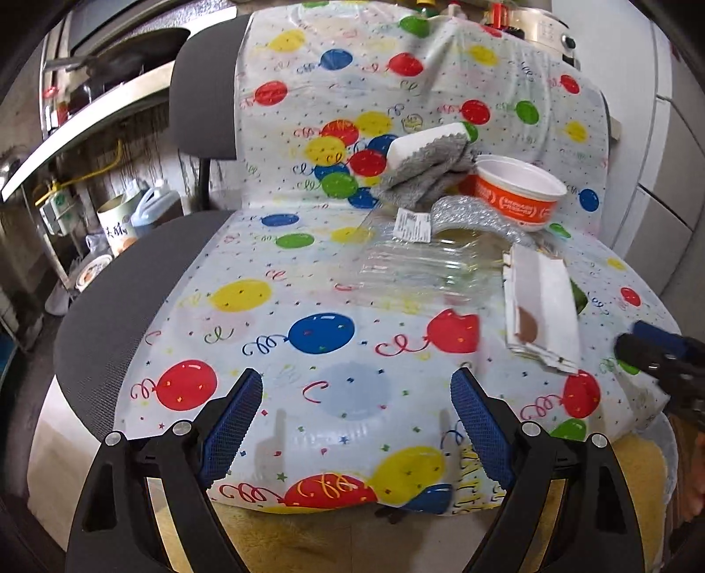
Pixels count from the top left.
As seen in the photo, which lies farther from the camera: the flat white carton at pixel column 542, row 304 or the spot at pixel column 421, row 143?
The spot at pixel column 421, row 143
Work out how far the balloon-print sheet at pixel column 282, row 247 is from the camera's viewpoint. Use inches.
11.1 inches
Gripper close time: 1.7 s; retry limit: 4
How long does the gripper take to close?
The gripper takes 1.7 s to close.
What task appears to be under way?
Picking up or sorting household items
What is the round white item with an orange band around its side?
A plastic tub
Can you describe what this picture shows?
A gripper reaches toward a grey chair draped with a colourful patterned sheet that has a small pile of containers, cloth and other household items on it.
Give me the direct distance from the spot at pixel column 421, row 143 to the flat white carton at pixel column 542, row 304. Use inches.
8.6 inches
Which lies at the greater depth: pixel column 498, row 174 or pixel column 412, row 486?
Pixel column 498, row 174
